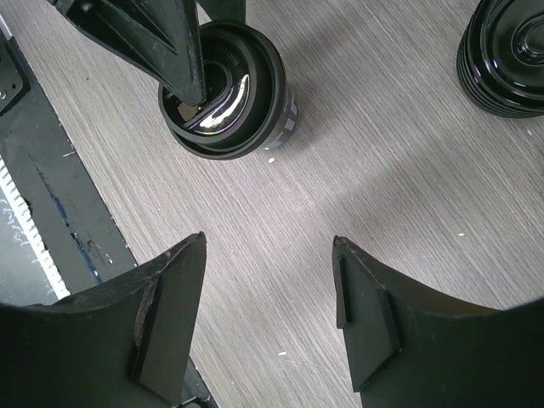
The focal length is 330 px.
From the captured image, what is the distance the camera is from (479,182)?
0.261 meters

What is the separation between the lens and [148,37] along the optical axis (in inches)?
6.83

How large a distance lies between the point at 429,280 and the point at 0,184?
20.06 inches

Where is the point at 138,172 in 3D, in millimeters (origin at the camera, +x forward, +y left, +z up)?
(359, 145, 33)

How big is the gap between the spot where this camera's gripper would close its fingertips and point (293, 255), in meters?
0.167

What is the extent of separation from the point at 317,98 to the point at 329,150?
4.8cm

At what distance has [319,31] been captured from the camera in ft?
0.961

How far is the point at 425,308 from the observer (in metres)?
0.068

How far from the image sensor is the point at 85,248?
1.274 feet

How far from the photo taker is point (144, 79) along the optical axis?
35.1 cm

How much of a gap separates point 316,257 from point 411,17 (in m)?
0.218

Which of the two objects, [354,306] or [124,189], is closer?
[354,306]

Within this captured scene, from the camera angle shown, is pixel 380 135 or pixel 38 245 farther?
pixel 38 245

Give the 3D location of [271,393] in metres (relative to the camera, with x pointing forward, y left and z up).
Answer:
(0.326, 0.002, -0.187)

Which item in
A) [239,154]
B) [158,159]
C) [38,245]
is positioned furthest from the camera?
[38,245]

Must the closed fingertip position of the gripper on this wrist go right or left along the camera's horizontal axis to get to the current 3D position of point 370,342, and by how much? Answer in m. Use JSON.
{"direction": "right", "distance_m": 0.029}

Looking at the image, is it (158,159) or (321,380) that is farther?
(158,159)

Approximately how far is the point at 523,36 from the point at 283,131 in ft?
0.524

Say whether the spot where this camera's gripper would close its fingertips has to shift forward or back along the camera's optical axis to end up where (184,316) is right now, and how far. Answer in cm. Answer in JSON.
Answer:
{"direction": "back", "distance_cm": 3.4}

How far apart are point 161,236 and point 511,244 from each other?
0.320m

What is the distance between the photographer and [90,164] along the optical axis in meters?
0.379

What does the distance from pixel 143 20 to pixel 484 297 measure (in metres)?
0.305

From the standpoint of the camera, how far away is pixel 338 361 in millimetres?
304

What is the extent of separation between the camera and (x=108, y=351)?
0.063 metres

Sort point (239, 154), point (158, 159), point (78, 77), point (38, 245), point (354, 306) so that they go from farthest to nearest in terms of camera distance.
point (38, 245), point (78, 77), point (158, 159), point (239, 154), point (354, 306)

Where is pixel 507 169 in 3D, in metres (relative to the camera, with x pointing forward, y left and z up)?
(0.255, -0.182, 0.026)

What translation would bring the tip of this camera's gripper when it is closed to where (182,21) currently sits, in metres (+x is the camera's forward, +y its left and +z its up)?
(0.012, 0.042, 0.107)
